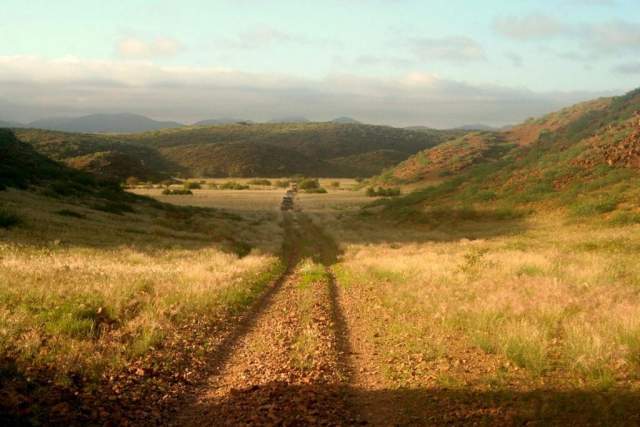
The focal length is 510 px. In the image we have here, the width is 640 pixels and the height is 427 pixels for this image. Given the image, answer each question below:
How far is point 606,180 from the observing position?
32.4 metres

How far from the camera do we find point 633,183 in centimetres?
3052

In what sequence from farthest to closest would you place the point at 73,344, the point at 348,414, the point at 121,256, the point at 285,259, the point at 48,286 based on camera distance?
the point at 285,259
the point at 121,256
the point at 48,286
the point at 73,344
the point at 348,414

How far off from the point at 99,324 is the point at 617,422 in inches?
308

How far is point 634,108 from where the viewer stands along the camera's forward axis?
4794cm

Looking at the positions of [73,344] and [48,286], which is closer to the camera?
[73,344]

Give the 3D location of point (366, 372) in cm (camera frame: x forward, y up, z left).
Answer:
(770, -239, -70)

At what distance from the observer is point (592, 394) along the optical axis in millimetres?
6371

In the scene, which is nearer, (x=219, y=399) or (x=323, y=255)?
(x=219, y=399)

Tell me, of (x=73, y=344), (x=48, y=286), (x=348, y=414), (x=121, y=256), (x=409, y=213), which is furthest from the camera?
(x=409, y=213)

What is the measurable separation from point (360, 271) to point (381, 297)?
449 cm

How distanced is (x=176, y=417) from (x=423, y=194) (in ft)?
148

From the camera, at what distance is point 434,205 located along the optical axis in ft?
146

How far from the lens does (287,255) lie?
963 inches

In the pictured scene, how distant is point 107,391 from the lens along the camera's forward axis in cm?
658

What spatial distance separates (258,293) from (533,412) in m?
9.01

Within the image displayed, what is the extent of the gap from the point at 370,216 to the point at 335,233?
602 inches

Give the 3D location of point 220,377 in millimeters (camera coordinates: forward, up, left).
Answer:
(7551, -2418, 1467)

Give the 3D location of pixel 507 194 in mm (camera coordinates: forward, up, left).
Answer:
(39375, 1461, -14413)

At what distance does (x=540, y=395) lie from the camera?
645 centimetres

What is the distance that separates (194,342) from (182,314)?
4.69 ft

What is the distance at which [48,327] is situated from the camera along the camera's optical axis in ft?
26.8

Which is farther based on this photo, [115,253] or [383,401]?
[115,253]
